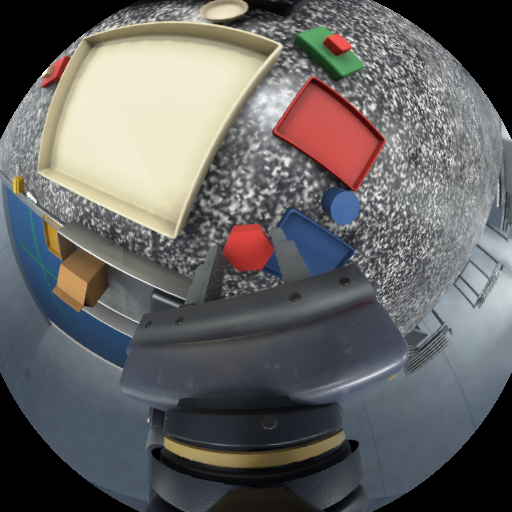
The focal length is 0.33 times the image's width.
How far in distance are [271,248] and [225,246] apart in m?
0.04

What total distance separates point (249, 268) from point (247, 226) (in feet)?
0.13

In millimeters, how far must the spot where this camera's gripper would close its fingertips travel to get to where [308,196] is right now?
99

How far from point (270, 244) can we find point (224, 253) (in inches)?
1.70

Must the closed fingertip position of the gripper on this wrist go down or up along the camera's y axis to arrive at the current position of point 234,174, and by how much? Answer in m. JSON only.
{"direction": "up", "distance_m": 0.080}

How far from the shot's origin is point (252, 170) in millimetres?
168

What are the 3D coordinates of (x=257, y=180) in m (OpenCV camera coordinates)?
(0.002, -0.083, 0.174)

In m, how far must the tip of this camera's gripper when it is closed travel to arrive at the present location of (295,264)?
0.07

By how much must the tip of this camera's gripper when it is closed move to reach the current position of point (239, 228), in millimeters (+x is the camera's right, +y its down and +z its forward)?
(-6, -16, -4)

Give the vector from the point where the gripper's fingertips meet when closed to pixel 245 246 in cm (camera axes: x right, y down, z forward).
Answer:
(-0.1, 0.1, -0.3)

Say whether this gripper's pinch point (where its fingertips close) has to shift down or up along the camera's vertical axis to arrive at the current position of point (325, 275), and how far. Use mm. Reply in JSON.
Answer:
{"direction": "down", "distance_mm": 17}

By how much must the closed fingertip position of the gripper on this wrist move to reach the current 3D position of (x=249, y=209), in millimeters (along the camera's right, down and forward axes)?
(1, -45, 36)

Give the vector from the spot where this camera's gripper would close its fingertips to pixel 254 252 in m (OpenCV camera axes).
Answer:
(0.007, 0.006, 0.001)

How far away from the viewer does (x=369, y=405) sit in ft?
6.99

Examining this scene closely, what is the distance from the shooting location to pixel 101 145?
12.0cm

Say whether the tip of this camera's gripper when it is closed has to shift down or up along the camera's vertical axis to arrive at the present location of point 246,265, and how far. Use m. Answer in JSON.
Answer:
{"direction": "down", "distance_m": 0.018}

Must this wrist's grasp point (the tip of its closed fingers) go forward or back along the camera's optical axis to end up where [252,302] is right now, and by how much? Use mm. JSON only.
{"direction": "back", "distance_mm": 91}

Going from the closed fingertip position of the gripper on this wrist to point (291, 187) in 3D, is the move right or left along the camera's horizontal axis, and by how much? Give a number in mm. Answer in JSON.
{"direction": "right", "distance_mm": 49}

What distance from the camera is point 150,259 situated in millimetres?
218

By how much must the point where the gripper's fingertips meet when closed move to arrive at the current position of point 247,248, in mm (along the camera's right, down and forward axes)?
(1, 2, -2)
